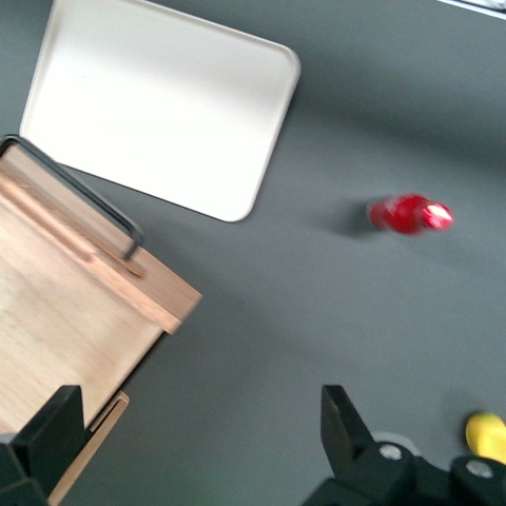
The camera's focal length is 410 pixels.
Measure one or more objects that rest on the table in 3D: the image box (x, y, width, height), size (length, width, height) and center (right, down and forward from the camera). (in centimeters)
red bottle: [368, 194, 85, 41], [4.5, 4.3, 19.1], [18.4, -5.1, 53.6] cm

